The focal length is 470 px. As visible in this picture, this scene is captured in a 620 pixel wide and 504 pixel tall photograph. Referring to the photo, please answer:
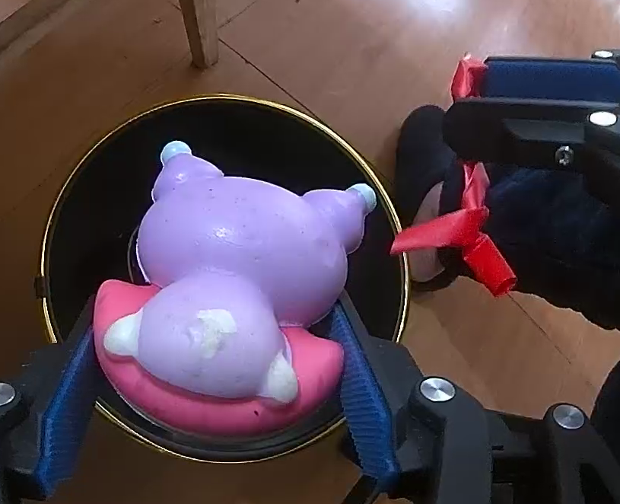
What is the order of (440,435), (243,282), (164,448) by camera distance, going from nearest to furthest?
(440,435) → (243,282) → (164,448)

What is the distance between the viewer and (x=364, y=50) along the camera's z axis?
696 millimetres

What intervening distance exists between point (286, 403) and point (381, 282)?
0.852 feet

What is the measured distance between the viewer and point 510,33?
0.858 m

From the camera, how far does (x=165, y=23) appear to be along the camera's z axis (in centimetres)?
58.7

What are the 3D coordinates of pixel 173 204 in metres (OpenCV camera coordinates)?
(-0.031, -0.011, 0.104)

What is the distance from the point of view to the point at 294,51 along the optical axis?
0.650 m

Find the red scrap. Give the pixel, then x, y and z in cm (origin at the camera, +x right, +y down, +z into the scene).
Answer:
(455, 232), at (3.9, -0.4, 12.2)

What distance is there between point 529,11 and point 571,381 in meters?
0.799

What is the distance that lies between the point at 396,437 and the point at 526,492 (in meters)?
0.030

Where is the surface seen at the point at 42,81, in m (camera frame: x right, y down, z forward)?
(-0.345, -0.218, 0.505)

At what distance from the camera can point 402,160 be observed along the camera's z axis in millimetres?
608

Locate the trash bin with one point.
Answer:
[224, 449]

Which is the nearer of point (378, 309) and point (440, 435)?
point (440, 435)

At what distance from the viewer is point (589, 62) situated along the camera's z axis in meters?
0.124

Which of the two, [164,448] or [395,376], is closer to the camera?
[395,376]

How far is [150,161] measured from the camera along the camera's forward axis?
33.8 centimetres

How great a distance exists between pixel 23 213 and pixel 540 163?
53.0 cm

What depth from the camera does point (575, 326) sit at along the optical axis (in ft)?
2.380
